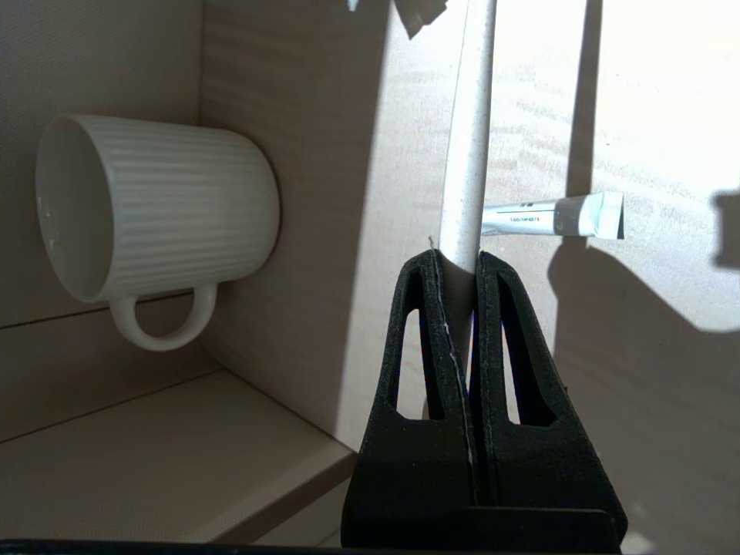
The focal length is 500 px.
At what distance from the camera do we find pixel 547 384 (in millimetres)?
89

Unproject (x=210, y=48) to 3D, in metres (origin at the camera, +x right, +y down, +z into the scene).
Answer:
(-0.097, -0.140, 0.316)

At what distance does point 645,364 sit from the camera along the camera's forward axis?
181 mm

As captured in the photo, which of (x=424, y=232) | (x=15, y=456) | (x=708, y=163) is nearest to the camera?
(x=708, y=163)

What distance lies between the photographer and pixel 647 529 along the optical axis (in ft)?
0.62

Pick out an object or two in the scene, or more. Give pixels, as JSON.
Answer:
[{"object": "toothbrush", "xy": [469, 138]}]

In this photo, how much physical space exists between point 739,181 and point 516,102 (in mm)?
86

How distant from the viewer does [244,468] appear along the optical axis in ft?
0.88

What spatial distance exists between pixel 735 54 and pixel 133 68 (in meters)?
0.31

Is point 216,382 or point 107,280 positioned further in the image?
point 216,382

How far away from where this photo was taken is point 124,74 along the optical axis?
1.028 ft

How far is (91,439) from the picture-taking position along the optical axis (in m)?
0.28

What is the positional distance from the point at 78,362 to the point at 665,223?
1.083ft

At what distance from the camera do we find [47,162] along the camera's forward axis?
0.27 metres

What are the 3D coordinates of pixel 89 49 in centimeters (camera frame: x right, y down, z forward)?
(-16.0, -13.1, 30.2)

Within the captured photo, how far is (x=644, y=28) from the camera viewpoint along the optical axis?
168 mm

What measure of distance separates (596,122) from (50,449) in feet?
0.99

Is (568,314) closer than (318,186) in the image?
Yes
